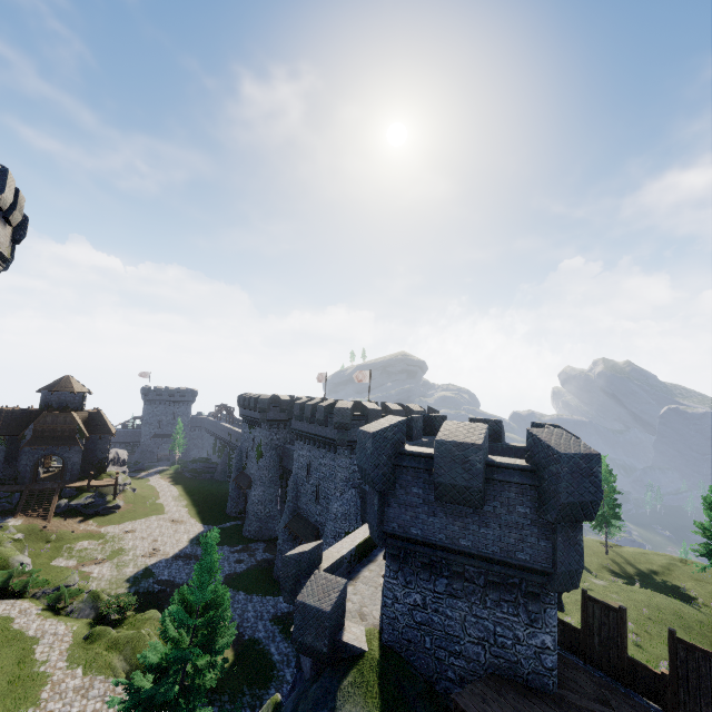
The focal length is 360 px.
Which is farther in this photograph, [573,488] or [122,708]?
[122,708]

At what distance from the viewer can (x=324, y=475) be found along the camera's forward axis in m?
31.4

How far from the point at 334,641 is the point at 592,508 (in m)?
9.20

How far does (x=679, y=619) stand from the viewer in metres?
34.1

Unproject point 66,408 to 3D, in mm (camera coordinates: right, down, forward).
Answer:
(-40830, 7445, 50156)

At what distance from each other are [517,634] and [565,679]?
6.12ft

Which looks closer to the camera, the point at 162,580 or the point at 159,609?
the point at 159,609

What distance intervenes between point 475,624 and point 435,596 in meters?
1.25

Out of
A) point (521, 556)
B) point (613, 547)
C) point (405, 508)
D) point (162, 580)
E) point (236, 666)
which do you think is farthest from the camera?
point (613, 547)

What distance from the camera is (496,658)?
9.95m

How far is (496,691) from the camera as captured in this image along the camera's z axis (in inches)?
366

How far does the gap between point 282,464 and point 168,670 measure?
3196 centimetres

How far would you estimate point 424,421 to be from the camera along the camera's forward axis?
16094 millimetres

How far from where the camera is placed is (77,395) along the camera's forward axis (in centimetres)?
5125

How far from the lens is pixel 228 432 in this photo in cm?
7031

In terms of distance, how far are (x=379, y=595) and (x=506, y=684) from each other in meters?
6.86

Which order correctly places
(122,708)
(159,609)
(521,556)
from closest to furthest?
1. (521,556)
2. (122,708)
3. (159,609)

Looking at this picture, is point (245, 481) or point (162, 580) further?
point (245, 481)

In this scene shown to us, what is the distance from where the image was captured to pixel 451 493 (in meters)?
10.2

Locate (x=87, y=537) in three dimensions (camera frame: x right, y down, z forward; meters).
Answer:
(-29.98, 20.29, 39.72)

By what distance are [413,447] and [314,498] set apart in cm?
2352

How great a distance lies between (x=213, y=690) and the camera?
66.2ft

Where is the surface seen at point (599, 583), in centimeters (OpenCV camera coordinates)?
(2695, 2522, 3947)
